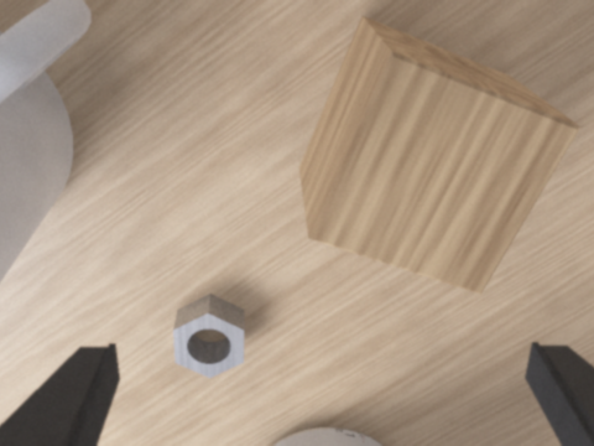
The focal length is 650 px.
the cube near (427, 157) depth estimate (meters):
0.17
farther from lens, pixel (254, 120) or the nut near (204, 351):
nut near (204, 351)
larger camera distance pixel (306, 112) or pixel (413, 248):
pixel (306, 112)
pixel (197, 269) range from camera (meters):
0.24
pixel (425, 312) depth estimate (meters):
0.26
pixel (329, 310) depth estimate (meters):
0.25
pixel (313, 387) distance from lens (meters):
0.27
